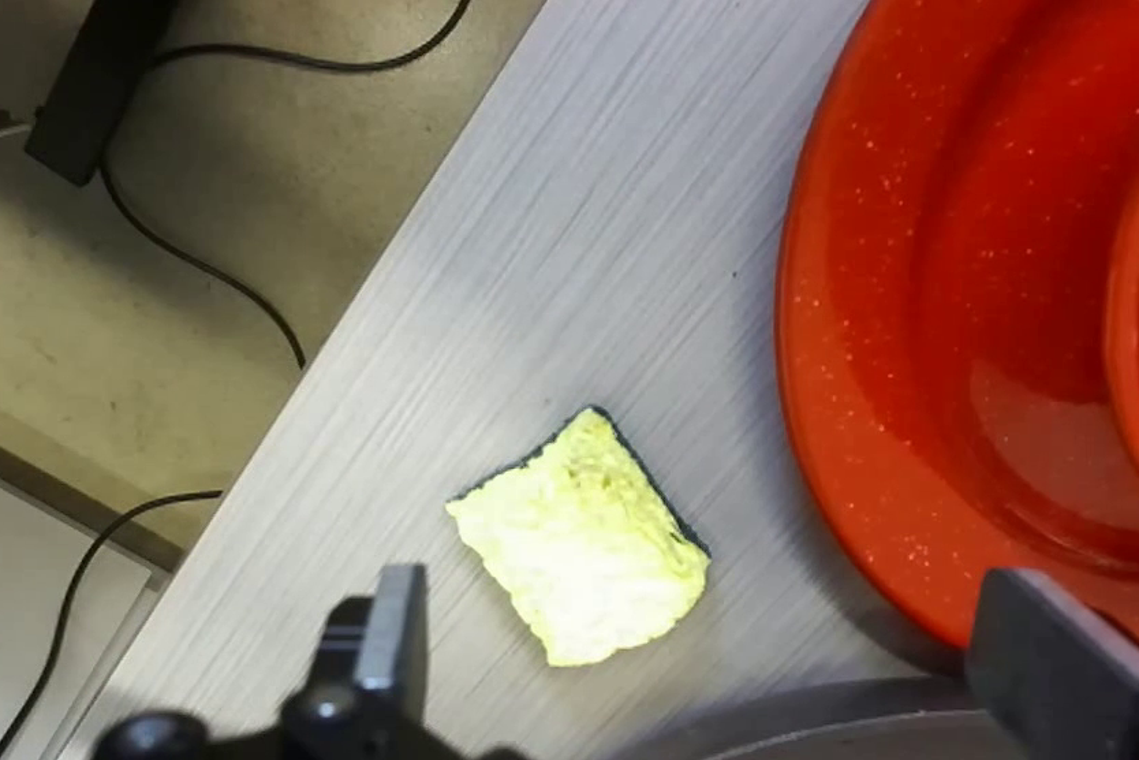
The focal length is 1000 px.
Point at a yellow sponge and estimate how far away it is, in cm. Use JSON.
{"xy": [568, 525], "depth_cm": 27.6}
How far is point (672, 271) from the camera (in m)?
0.264
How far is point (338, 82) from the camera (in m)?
1.109
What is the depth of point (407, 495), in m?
0.293
